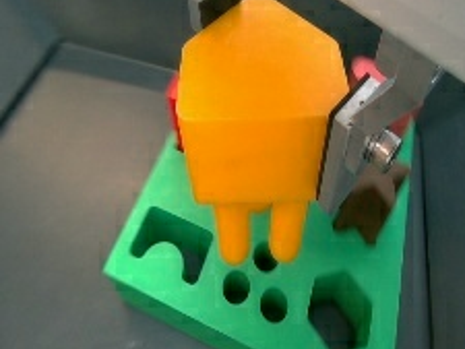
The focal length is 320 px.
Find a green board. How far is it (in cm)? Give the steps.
Position in the image: (364, 300)
Edge pixels: (113, 251), (397, 305)
Apparent size = √((397 - 113)² + (305 - 251)²) = 289 px
Actual size ≈ 23.2 cm
Distance = focal length · actual size / apparent size = 320 · 23.2 / 289 = 25.7 cm
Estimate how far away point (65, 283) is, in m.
0.302
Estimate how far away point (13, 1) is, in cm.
40.7
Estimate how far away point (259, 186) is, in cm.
13.4
